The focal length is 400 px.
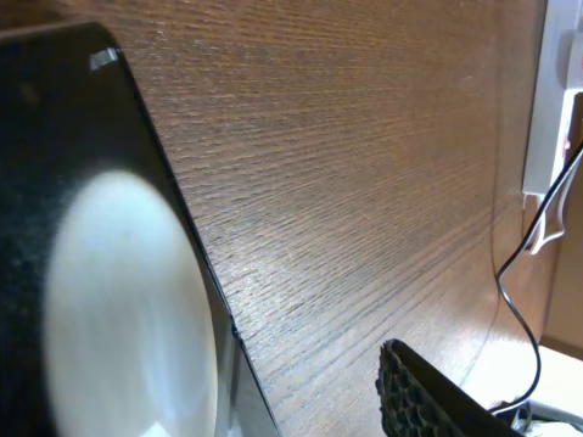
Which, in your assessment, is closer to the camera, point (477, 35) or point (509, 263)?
point (477, 35)

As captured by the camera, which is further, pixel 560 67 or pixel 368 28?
pixel 560 67

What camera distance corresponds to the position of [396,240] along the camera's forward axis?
201 mm

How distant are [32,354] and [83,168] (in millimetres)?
34

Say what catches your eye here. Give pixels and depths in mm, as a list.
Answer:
- phone (23,245): 67 mm

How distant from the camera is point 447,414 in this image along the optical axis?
0.204 ft

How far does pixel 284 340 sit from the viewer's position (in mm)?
145

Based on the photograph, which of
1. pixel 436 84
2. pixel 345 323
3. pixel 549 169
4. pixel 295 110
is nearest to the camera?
pixel 295 110

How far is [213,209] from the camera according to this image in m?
0.112

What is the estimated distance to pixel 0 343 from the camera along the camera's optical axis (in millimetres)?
65

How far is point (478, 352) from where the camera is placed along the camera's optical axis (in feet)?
1.231

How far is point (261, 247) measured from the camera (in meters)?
0.129

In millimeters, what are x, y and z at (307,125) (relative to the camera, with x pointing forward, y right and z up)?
(136, 5, 32)

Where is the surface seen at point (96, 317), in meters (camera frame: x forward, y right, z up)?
(0.077, -0.038, -0.019)

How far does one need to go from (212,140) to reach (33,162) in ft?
0.160

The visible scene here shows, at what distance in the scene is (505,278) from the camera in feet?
1.338

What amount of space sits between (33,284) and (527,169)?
43.4cm

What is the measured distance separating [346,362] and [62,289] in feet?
0.462
